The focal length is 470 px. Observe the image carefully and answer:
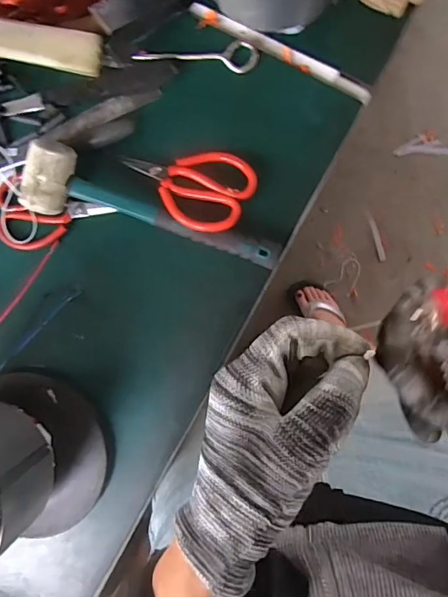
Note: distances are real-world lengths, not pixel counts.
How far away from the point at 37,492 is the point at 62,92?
44.2cm

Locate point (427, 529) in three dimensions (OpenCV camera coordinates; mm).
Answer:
(130, 147, 299)

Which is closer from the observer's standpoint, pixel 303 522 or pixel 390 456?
pixel 303 522

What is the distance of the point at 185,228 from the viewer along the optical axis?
1.657 ft

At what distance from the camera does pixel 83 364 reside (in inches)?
22.02

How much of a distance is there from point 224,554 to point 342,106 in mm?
458

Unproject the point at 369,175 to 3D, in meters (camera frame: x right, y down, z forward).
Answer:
(0.367, -0.311, 1.187)

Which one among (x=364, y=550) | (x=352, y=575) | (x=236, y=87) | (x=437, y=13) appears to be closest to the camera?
(x=352, y=575)

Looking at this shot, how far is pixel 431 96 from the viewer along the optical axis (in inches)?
44.99

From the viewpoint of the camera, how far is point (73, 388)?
54.7cm

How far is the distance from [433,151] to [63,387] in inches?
41.62

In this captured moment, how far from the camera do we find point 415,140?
1.171 meters

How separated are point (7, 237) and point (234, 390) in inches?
16.93

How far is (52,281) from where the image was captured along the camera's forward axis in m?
0.547

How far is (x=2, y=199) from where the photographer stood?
550mm

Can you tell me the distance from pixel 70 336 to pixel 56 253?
98 millimetres

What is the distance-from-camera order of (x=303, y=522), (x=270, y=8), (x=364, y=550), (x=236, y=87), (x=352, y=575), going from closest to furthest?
(x=352, y=575) → (x=364, y=550) → (x=303, y=522) → (x=270, y=8) → (x=236, y=87)

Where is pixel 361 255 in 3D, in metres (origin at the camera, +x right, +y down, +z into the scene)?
(0.355, -0.112, 1.212)

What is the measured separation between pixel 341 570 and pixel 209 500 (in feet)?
0.322

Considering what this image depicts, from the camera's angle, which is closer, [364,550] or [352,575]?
[352,575]

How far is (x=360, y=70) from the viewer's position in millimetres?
531

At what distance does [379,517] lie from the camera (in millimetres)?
336

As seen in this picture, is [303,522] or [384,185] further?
[384,185]
